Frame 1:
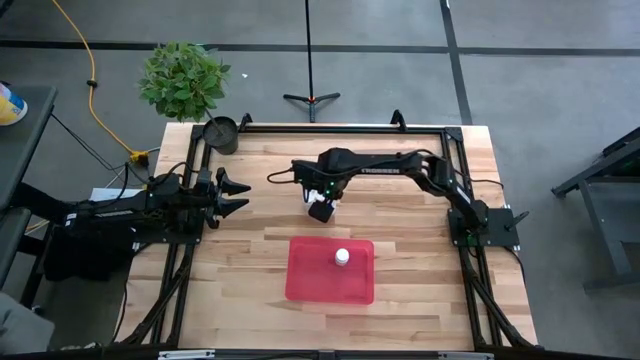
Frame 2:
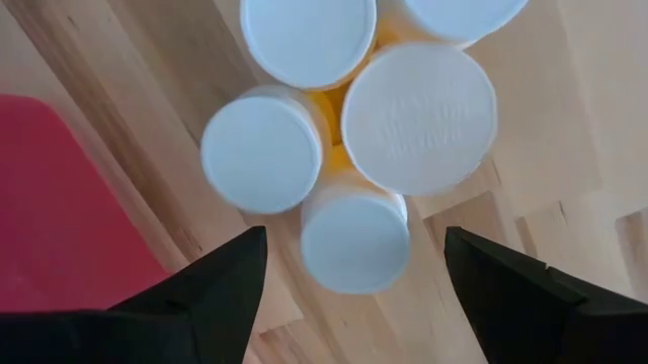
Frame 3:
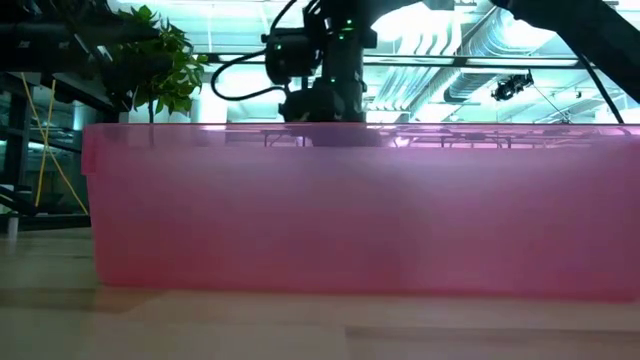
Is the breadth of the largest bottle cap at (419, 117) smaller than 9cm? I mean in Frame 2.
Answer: yes
